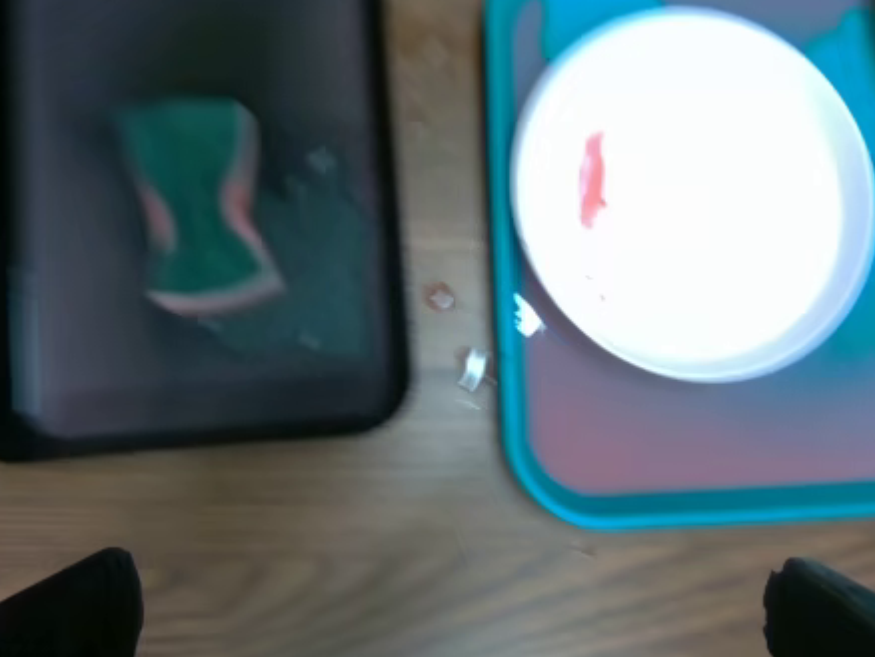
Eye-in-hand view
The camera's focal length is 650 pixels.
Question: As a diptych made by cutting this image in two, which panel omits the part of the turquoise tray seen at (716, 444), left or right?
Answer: Left.

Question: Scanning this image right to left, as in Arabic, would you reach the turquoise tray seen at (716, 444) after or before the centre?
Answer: Before.

